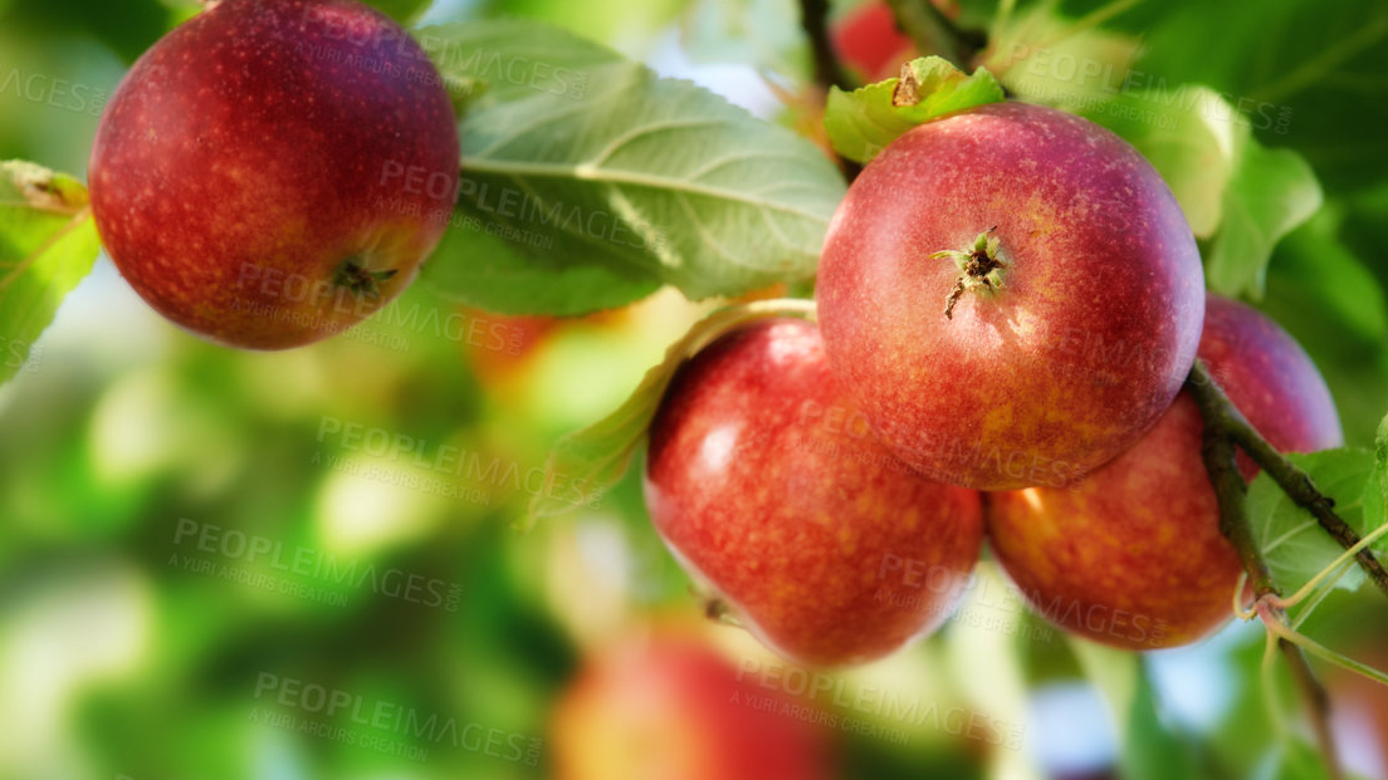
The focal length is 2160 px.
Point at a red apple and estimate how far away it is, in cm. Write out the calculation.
Pixel: (1008, 295)
Edges: (988, 106), (1032, 484)
Size in the image = √((1032 - 988)² + (484 - 106)²) = 381 px
True size ≈ 6.3 cm
Distance from the camera = focal length × true size / size in the image = 2160 × 6.3 / 381 = 35.7 cm
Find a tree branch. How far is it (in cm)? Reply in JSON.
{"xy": [1265, 590], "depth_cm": 36.9}
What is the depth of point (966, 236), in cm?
35.1
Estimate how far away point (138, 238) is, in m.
0.38
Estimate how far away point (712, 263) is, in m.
0.41
